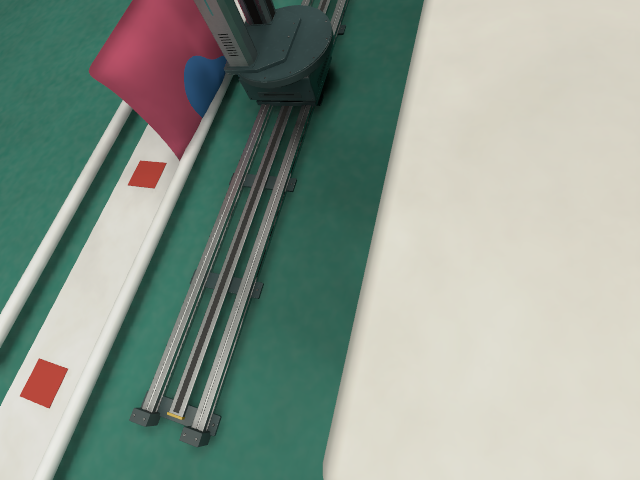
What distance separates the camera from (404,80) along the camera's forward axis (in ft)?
4.91

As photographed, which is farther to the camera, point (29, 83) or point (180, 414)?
point (29, 83)

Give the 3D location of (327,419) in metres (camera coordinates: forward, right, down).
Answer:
(1.041, 0.022, 0.536)

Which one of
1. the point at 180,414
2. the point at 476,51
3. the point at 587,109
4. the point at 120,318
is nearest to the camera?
the point at 587,109

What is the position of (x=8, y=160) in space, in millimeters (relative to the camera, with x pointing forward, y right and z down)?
(1960, -1752, -447)

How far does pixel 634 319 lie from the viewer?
0.992ft

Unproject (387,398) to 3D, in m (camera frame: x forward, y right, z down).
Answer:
(0.324, 0.063, 0.147)

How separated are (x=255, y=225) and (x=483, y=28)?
1050 mm

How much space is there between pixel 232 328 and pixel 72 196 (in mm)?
1045

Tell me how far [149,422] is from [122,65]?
3.904ft

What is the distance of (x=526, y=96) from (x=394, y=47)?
1.37m

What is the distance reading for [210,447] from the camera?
1.09 meters

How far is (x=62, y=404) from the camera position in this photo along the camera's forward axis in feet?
4.14

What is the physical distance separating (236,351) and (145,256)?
1.741ft

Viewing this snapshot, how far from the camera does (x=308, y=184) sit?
4.593 ft

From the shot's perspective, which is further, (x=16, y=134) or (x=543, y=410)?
(x=16, y=134)

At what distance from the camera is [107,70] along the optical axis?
1161mm

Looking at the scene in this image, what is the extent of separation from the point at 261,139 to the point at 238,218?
39.1 cm

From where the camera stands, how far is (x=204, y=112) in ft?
5.17

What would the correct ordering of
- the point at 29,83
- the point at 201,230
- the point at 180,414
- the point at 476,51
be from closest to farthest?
the point at 476,51 → the point at 180,414 → the point at 201,230 → the point at 29,83

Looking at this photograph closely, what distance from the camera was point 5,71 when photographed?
2385 mm

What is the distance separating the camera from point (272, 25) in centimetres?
145.3

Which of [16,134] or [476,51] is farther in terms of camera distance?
[16,134]
